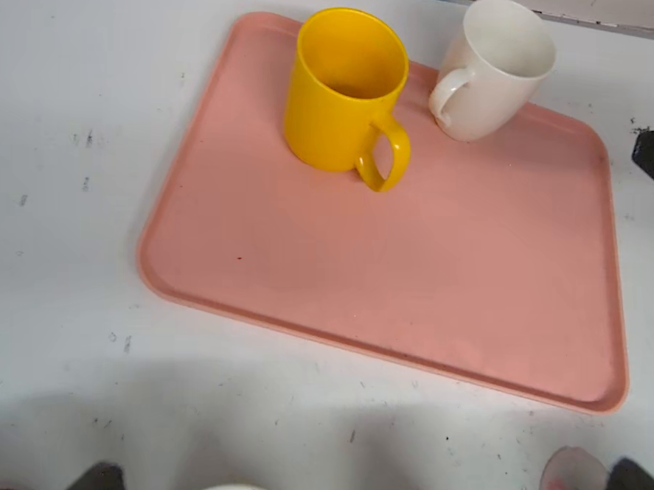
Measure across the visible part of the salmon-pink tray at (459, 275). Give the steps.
True span ≈ 38.5 cm
Edge pixels: (181, 146), (617, 266)
Span in the image = √((617 - 181)² + (266 - 146)²) = 452 px
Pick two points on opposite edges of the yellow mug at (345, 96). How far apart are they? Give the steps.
True span ≈ 7.6 cm
Edge pixels: (290, 87), (394, 105)
Span in the image = √((394 - 290)² + (105 - 87)²) = 106 px
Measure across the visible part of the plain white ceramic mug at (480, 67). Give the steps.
True span ≈ 7.3 cm
Edge pixels: (448, 53), (534, 92)
Span in the image = √((534 - 448)² + (92 - 53)²) = 94 px
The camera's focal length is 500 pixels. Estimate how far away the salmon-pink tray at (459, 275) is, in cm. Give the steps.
Depth = focal length · true span / span in the image = 500 · 38.5 / 452 = 42.6 cm
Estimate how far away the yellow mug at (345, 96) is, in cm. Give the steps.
Depth = focal length · true span / span in the image = 500 · 7.6 / 106 = 35.8 cm
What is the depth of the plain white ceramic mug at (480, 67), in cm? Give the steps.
Depth = focal length · true span / span in the image = 500 · 7.3 / 94 = 38.8 cm
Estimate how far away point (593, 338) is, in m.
0.41
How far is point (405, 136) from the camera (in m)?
0.35
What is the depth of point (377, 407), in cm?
34.6
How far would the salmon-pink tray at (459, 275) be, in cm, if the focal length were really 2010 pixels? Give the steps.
Depth = focal length · true span / span in the image = 2010 · 38.5 / 452 = 171.2 cm
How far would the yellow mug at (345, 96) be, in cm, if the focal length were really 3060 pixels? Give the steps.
Depth = focal length · true span / span in the image = 3060 · 7.6 / 106 = 219.4 cm
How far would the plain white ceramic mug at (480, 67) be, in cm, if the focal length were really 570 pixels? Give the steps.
Depth = focal length · true span / span in the image = 570 · 7.3 / 94 = 44.3 cm
